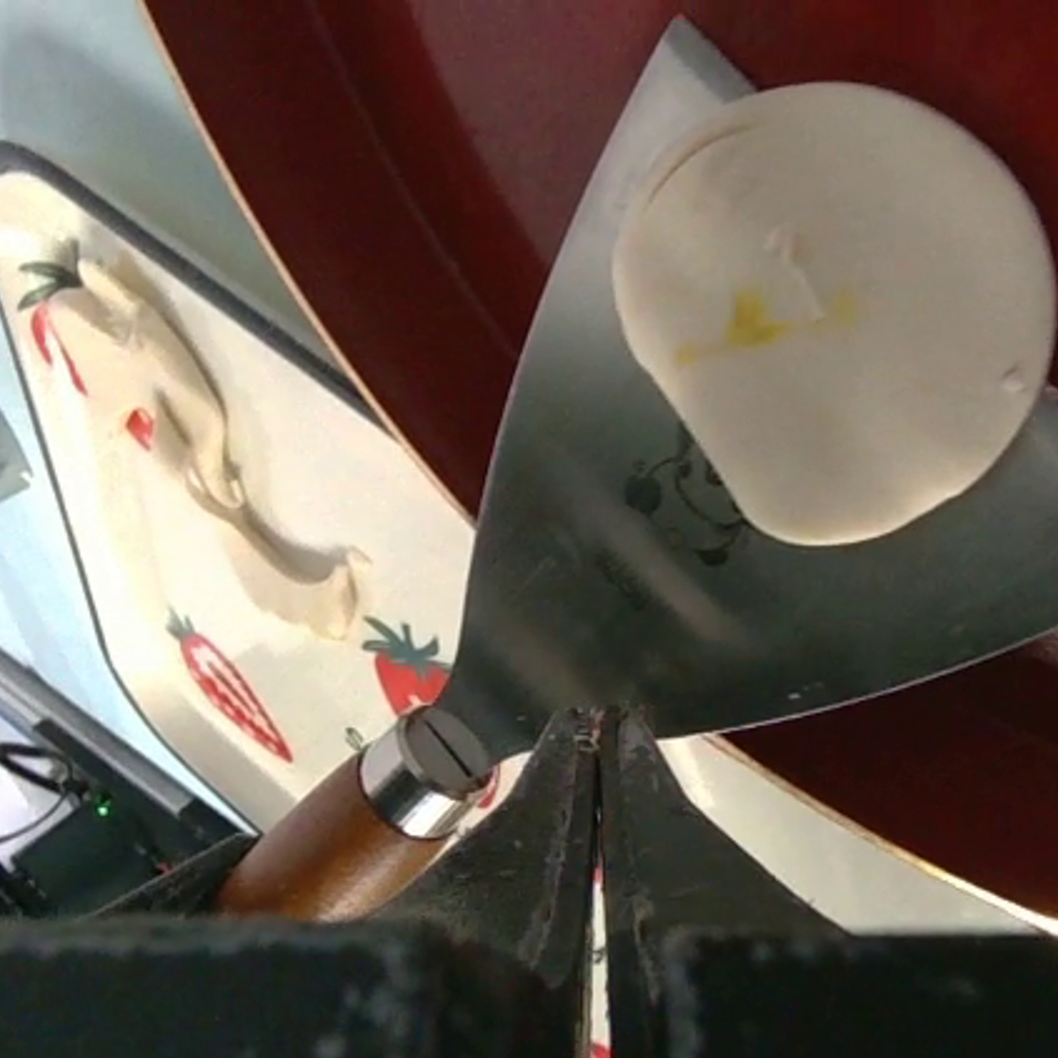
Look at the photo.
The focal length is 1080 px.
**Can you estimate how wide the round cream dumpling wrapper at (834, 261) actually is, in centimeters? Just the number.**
4.5

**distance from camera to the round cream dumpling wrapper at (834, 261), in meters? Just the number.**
0.125

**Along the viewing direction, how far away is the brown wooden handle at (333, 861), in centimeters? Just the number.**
17.5

